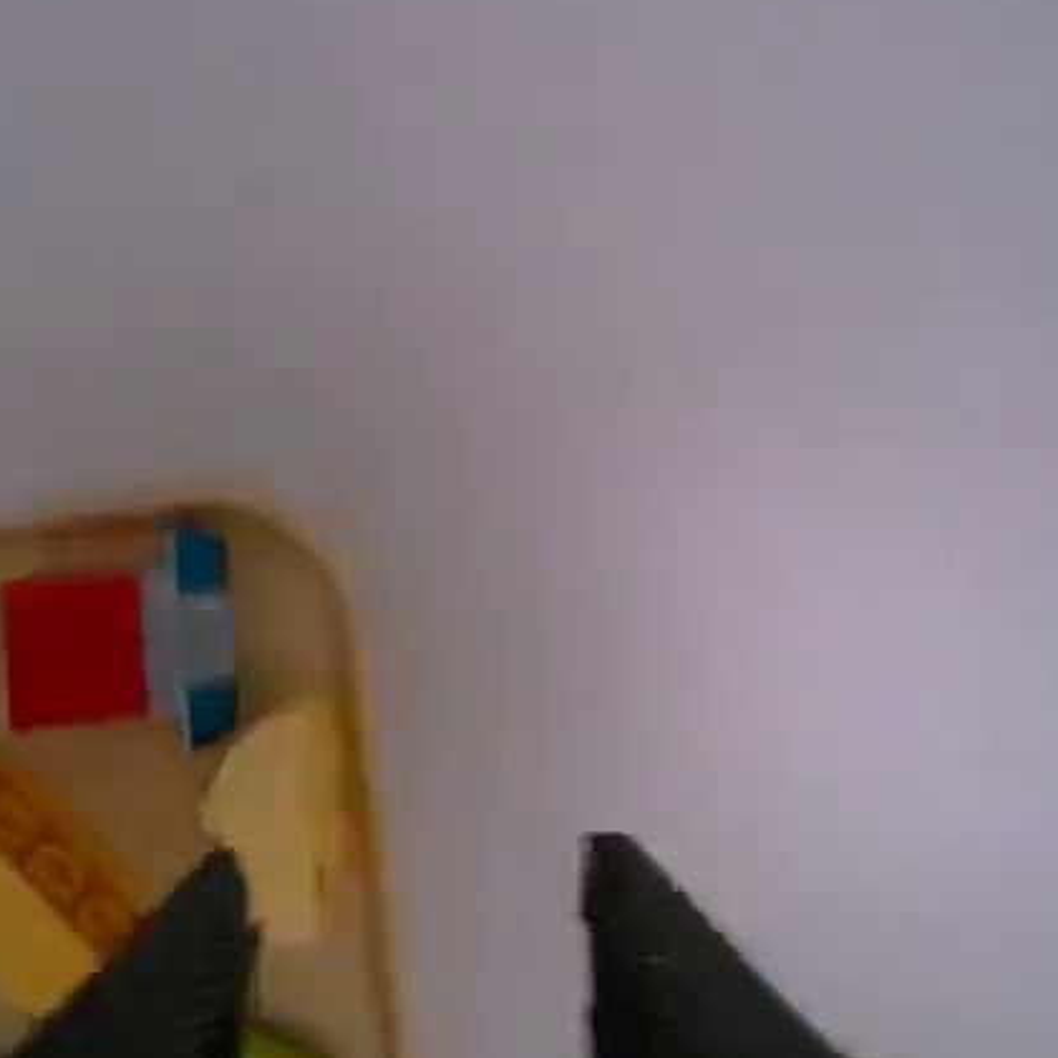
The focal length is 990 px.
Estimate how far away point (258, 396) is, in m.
0.23
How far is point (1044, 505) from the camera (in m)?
0.21
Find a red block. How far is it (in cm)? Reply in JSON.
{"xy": [74, 628], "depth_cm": 21.3}
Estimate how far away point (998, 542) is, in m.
0.21
